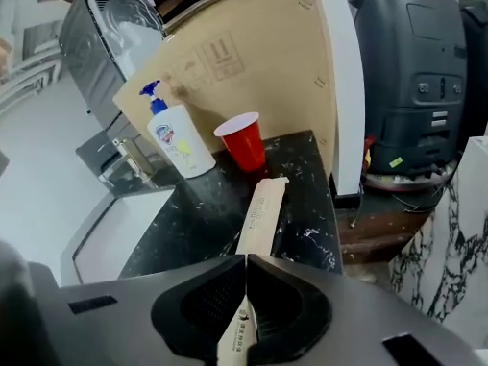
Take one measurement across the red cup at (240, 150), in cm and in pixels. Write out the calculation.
Physical span ≈ 9.0 cm
Opposite edges: (235, 117), (244, 170)
Apparent span = √((244 - 235)² + (170 - 117)²) = 54 px
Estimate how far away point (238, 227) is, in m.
0.17
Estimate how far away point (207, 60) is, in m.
0.19
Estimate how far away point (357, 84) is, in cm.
32.1
